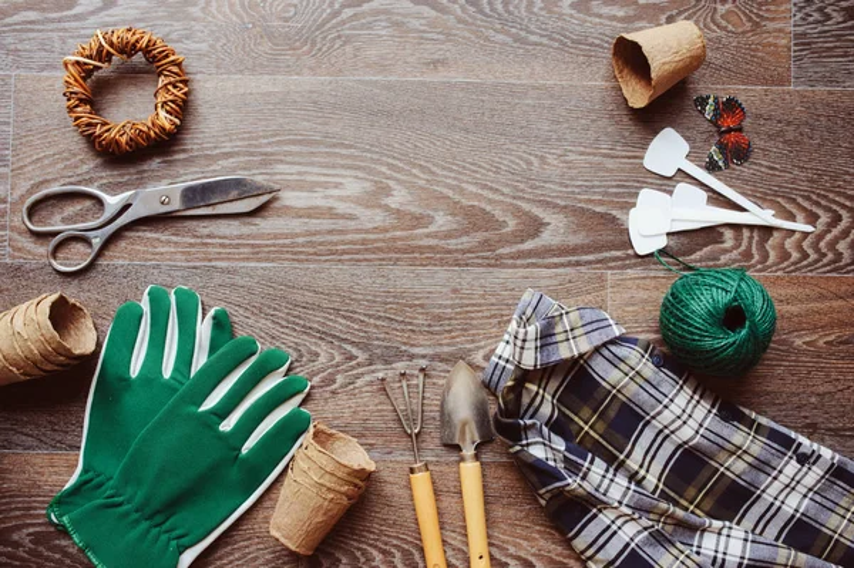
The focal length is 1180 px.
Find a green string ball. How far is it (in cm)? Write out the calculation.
Location: (718, 321)
Edge pixels: (662, 308), (773, 333)
Size in the image = sqrt((773 - 662)**2 + (333 - 308)**2) = 114 px
Real size ~ 9.5 cm
Distance = focal length * real size / size in the image = 1180 * 9.5 / 114 = 98.3 cm
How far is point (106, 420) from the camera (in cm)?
105.1
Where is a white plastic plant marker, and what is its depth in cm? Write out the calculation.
Location: (678, 160)
Edge pixels: (649, 144), (812, 231)
Size in the image = sqrt((812 - 649)**2 + (231 - 144)**2) = 185 px
Real size ~ 16.7 cm
Distance = focal length * real size / size in the image = 1180 * 16.7 / 185 = 106.5 cm
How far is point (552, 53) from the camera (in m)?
1.078
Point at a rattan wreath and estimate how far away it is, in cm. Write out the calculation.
Location: (162, 94)
Edge pixels: (77, 47), (174, 133)
Size in the image = sqrt((174 - 77)**2 + (133 - 47)**2) = 130 px
Real size ~ 11.4 cm
Distance = focal length * real size / size in the image = 1180 * 11.4 / 130 = 103.5 cm
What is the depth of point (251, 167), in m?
1.064
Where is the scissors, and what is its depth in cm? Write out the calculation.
Location: (144, 208)
Edge pixels: (30, 231), (275, 188)
Size in the image = sqrt((275 - 30)**2 + (231 - 188)**2) = 249 px
Real size ~ 22.1 cm
Distance = focal length * real size / size in the image = 1180 * 22.1 / 249 = 104.7 cm
